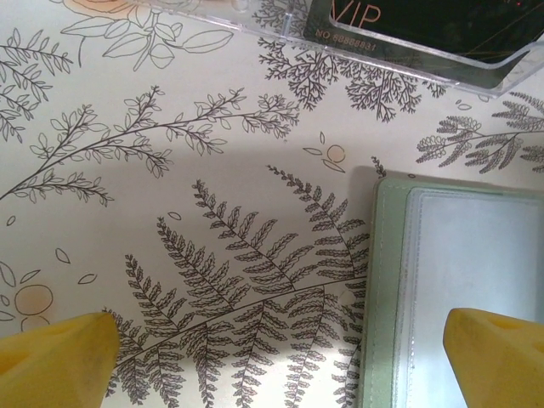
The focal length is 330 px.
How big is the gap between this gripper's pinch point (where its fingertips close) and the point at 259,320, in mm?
36

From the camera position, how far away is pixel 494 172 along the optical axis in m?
0.14

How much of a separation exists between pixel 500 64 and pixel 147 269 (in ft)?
0.52

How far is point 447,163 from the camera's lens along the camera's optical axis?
5.52 inches

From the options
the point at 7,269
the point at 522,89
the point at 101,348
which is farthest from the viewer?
the point at 522,89

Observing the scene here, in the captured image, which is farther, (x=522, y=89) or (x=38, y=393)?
(x=522, y=89)

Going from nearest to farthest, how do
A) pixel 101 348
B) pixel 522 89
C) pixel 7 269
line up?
pixel 101 348
pixel 7 269
pixel 522 89

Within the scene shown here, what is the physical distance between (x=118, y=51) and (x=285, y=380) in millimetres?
143

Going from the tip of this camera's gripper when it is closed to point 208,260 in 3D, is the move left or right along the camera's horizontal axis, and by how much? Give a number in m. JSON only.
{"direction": "left", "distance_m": 0.027}

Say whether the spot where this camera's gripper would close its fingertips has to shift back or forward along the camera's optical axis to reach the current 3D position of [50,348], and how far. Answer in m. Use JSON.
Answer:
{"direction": "back", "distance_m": 0.024}

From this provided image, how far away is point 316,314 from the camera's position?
13.0cm

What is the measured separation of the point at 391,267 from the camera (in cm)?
13.2

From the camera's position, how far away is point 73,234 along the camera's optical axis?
12.2cm

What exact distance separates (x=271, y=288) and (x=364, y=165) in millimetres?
62

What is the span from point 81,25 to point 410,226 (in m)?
0.15

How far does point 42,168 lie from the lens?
121 millimetres

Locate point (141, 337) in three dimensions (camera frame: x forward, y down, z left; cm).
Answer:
(12.2, 5.0, 5.0)

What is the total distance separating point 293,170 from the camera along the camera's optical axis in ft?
0.43

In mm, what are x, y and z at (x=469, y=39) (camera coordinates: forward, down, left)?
(124, -62, -73)

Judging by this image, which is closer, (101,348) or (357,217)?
(101,348)

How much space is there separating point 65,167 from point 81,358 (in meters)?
0.07

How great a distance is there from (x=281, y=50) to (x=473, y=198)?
0.328 feet

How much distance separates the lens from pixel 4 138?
12.0 cm

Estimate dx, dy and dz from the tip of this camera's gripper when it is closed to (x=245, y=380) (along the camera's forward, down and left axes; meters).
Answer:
(0.032, 0.033, 0.013)

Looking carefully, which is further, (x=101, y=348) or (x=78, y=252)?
(x=78, y=252)

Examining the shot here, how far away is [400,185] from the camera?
135 mm

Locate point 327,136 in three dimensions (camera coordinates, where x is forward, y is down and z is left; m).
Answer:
(0.135, -0.028, -0.021)
